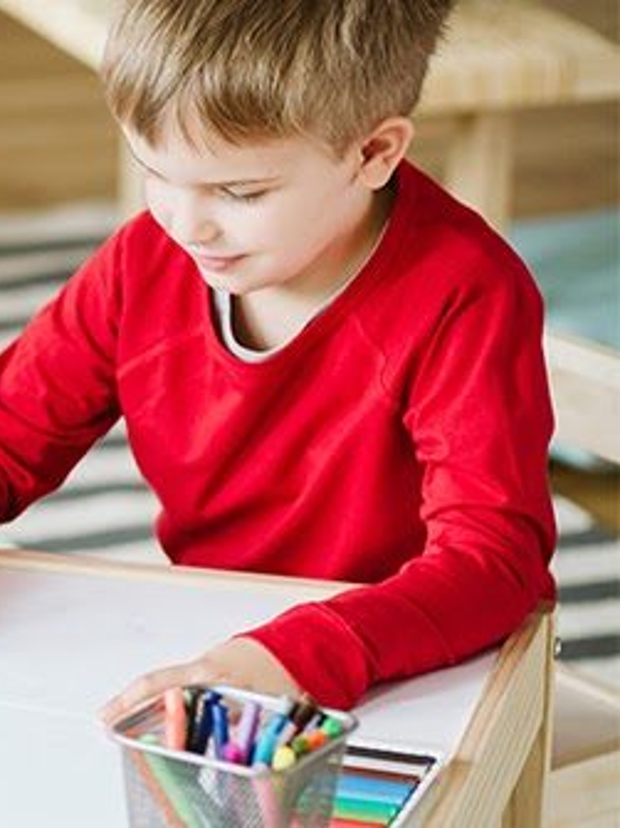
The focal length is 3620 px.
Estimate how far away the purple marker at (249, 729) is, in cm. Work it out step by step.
Edge pixels: (252, 702), (241, 763)
Physical size parallel to the image plane ≈ 3.4 cm
Apparent size = √((252 − 241)² + (763 − 702)²) = 62 px
Depth = focal length × physical size ÷ apparent size = 3620 × 3.4 ÷ 62 = 198.5 cm
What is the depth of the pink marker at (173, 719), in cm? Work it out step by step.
Edge pixels: (174, 688), (176, 750)
Physical size parallel to the image plane ≈ 3.4 cm
Apparent size = √((176 − 174)² + (750 − 688)²) = 62 px
Depth = focal length × physical size ÷ apparent size = 3620 × 3.4 ÷ 62 = 198.5 cm
